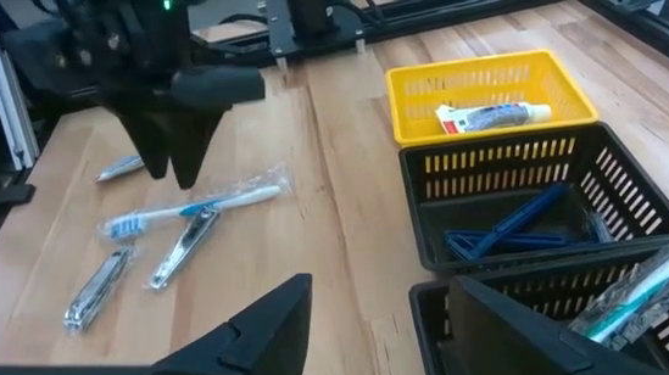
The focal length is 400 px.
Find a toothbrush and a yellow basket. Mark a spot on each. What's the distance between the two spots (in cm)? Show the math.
Toothbrush: pixel (126, 227), depth ~ 35.3 cm
Yellow basket: pixel (523, 77), depth ~ 37.6 cm
Difference in the image plane ~ 39.2 cm
Depth difference = 37.6 - 35.3 = 2.3 cm
Total distance = sqrt(difference in the image plane**2 + depth difference**2) = sqrt(39.2**2 + 2.3**2) = 39.3 cm
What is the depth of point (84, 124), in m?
0.499
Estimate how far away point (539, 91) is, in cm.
36.6
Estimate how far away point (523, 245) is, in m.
0.283
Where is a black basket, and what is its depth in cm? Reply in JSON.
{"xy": [474, 178], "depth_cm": 31.9}
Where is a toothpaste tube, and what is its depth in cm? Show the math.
Location: (509, 115)
Edges: (440, 119), (551, 115)
Span in pixels = sqrt((551 - 440)**2 + (119 - 115)**2) = 111 px
Real span ~ 9.6 cm
Depth = focal length * real span / span in pixels = 400 * 9.6 / 111 = 34.6 cm
